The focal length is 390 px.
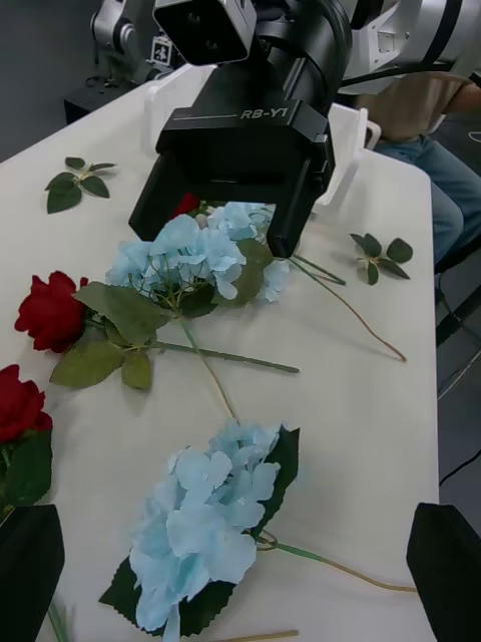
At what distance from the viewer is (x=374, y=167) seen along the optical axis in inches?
35.25

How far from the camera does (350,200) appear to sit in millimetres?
771

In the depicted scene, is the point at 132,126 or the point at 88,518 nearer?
the point at 88,518

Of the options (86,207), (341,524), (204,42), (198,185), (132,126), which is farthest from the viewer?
(132,126)

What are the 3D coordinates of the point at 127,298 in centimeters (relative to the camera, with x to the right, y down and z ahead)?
(-12.7, -2.6, 45.1)

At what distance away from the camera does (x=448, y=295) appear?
1886 millimetres

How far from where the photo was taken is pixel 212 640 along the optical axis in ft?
0.961

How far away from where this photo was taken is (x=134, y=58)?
6.263ft

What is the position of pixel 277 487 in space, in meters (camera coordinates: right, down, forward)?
(0.025, 0.107, 0.254)

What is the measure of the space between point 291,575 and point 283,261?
0.409 meters

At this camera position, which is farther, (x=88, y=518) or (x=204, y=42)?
(x=88, y=518)

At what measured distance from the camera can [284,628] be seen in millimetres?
306

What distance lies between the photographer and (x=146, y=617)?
0.837ft

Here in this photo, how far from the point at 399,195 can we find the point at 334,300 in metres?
0.408

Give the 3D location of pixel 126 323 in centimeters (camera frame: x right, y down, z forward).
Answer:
(-12.1, 0.2, 42.8)

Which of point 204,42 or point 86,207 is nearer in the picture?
point 204,42

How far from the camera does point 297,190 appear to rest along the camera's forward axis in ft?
0.725

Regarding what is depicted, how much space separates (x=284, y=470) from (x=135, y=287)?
0.992 ft

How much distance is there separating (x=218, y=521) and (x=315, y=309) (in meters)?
0.356

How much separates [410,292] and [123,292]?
0.436 meters

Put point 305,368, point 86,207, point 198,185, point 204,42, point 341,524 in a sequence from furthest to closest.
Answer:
point 86,207 > point 305,368 > point 341,524 > point 198,185 > point 204,42

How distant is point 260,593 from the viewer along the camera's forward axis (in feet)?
1.043

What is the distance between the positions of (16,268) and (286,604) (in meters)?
0.472
